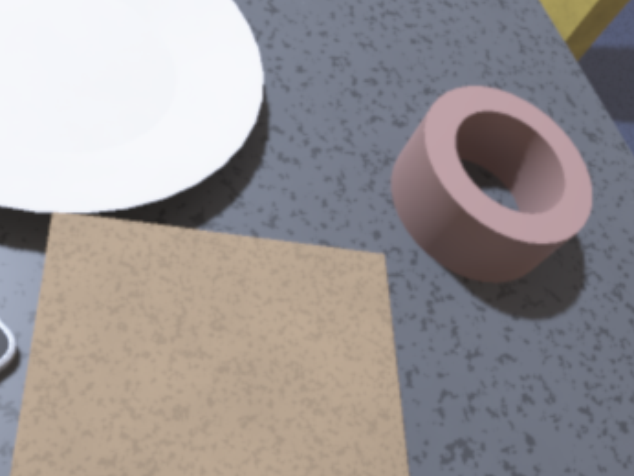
the box at (x=191, y=425) depth estimate - 25.6 cm
the spot at pixel (x=360, y=454) z distance from camera - 27.0 cm
the spot at pixel (x=585, y=354) depth estimate - 39.3 cm
